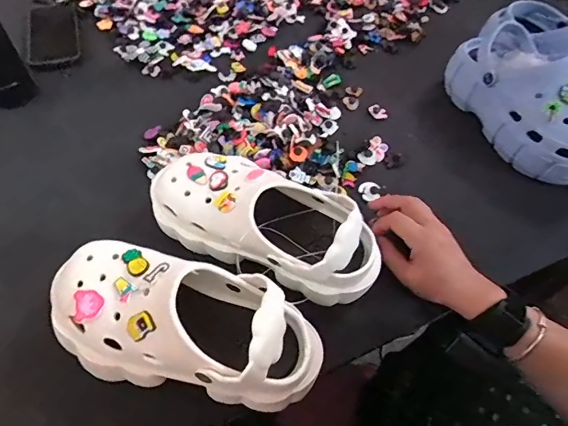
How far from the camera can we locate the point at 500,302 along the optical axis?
1.458ft

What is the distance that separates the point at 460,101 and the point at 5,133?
2.170 feet

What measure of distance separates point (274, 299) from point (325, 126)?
325 mm

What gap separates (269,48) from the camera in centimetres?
72.3

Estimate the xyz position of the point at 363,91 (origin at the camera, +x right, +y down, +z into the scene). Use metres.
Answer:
(0.122, -0.188, 0.662)

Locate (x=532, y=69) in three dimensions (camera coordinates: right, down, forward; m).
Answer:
(0.321, -0.184, 0.548)

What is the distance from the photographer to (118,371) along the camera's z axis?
1.321 feet

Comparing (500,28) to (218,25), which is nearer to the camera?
(500,28)

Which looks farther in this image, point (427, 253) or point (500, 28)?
point (500, 28)

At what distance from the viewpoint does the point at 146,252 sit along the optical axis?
424 millimetres

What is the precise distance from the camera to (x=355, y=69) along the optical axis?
27.44 inches

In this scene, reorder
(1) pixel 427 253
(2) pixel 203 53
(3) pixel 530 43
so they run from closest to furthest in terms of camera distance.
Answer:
(1) pixel 427 253 < (3) pixel 530 43 < (2) pixel 203 53

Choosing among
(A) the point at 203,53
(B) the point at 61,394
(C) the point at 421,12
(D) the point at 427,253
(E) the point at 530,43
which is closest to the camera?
(D) the point at 427,253

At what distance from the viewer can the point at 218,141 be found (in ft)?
1.91

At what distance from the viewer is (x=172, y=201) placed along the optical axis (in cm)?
46.8

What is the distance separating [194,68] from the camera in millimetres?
678

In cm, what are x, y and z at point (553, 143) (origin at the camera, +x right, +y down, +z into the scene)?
(33.3, -8.7, 52.5)

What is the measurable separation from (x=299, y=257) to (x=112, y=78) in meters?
0.47

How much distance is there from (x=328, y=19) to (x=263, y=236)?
0.52 meters

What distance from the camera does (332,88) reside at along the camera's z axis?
0.67 meters

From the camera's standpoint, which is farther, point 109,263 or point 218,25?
point 218,25

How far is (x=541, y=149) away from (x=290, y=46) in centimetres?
41.0

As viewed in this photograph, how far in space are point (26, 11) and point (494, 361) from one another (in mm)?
878
